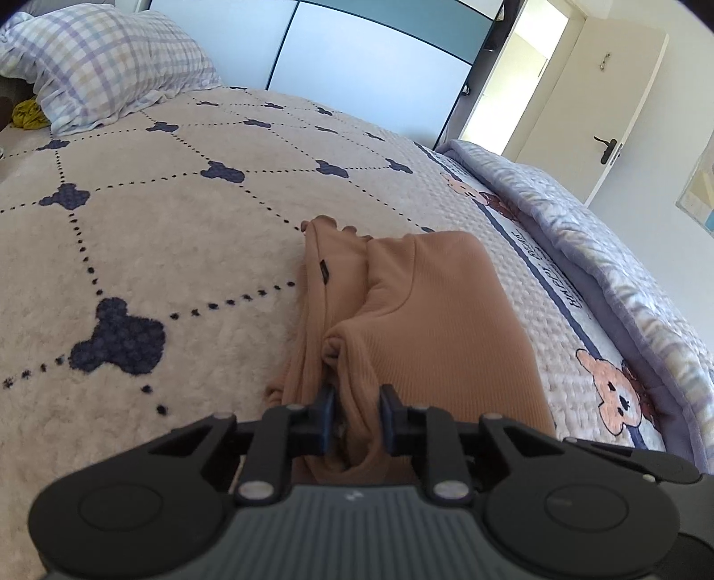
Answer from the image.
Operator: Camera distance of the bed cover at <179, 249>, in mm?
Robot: 241 millimeters
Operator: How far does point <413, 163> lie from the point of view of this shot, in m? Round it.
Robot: 0.73 meters
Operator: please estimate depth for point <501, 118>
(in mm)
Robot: 2328 millimeters
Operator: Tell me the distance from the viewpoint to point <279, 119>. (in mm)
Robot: 662 millimeters
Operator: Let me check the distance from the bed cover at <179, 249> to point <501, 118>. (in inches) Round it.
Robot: 119 inches
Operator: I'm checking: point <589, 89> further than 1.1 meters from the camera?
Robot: Yes
